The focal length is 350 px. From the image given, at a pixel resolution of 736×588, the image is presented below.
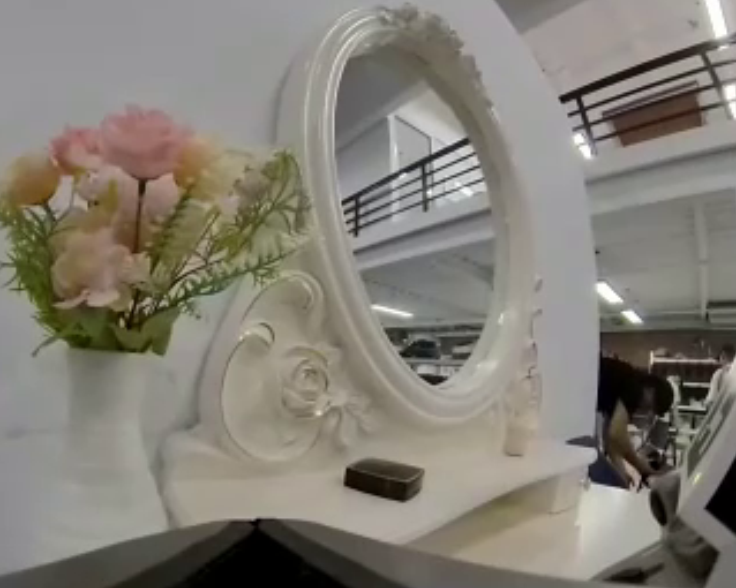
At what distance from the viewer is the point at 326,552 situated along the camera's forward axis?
0.077m

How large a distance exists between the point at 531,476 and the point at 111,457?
0.467m

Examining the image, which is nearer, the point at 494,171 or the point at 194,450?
the point at 194,450

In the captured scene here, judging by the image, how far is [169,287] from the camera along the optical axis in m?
0.163

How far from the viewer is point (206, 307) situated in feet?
0.996

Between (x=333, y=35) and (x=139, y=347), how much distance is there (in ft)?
1.563

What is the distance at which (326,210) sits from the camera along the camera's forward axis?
36.4 centimetres

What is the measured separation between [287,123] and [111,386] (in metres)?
0.334

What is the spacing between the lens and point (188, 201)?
15.2 cm

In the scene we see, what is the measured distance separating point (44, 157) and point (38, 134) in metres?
0.169

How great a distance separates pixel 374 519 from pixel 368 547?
0.186 m

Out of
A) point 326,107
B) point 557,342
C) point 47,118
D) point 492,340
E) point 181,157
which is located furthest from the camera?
point 557,342

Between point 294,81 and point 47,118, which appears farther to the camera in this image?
point 294,81

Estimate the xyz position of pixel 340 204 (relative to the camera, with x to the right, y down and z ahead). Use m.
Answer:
(-0.027, -0.097, 0.378)

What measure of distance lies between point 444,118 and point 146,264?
68.3 cm

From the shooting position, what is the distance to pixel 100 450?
0.488ft

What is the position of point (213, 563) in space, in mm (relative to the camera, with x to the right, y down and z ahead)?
(-33, 66, 63)

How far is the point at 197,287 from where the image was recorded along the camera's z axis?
7.04 inches

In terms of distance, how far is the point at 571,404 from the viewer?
84.4 centimetres

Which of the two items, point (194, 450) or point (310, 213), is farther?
point (310, 213)

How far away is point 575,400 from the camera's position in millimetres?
871

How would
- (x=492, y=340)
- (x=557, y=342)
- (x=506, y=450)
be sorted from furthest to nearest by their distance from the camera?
(x=557, y=342)
(x=492, y=340)
(x=506, y=450)

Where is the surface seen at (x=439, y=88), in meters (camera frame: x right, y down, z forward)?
(0.157, -0.401, 0.675)
